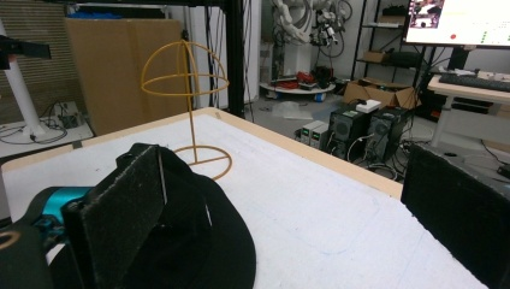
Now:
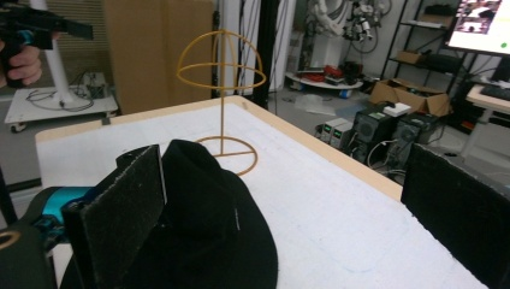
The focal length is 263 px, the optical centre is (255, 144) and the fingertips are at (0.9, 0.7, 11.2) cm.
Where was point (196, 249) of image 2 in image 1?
[168, 247]
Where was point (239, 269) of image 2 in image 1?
[218, 265]
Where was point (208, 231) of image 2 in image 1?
[178, 227]
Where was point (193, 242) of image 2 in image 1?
[164, 240]
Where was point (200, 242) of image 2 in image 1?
[171, 239]
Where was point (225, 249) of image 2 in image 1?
[198, 245]
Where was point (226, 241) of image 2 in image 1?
[199, 237]
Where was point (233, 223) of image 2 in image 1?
[205, 219]
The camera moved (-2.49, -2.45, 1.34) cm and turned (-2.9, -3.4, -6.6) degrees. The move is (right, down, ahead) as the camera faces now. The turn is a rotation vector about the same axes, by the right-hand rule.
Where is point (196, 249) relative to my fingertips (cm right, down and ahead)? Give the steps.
Same point in image 1: (168, 247)
Lens distortion: small
Corrected for the turn = (168, 247) rotated by (2.9, 3.4, 6.6) degrees = (176, 221)
Shift in y = 221 - 249 = -28 px
Pixels from centre = 221 - 144 = 77 px
Depth = (focal length * move down - pixels from centre * move ahead) / shift = (263 * (-2.45) - 77 * 1.34) / (-28) = (-644.35 - 103.18) / (-28) = -747.53 / (-28) = 26.7 cm
Right of the camera = (x - centre x) * depth / focal length = (196 - 255) * 26.7 / 263 = -6.0 cm
Down from the camera = (y - centre y) * depth / focal length = (249 - 144) * 26.7 / 263 = 10.7 cm
From the fingertips = (right, down, depth) - fingertips = (-6.0, 10.7, 26.7) - (0.9, 0.7, 11.2) = (-6.9, 10.0, 15.5) cm
Between the fingers? no
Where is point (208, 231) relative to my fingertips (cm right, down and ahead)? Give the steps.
Same point in image 1: (178, 227)
Lens distortion: small
Corrected for the turn = (178, 227) rotated by (2.9, 3.4, 6.6) degrees = (188, 203)
Shift in y = 203 - 231 = -28 px
Pixels from centre = 203 - 144 = 59 px
Depth = (focal length * move down - pixels from centre * move ahead) / shift = (263 * (-2.45) - 59 * 1.34) / (-28) = (-644.35 - 79.06) / (-28) = -723.41 / (-28) = 25.8 cm
Right of the camera ≈ -4.6 cm
Down from the camera ≈ 8.7 cm
From the fingertips = (right, down, depth) - fingertips = (-4.6, 8.7, 25.8) - (0.9, 0.7, 11.2) = (-5.5, 8.0, 14.6) cm
Between the fingers? no
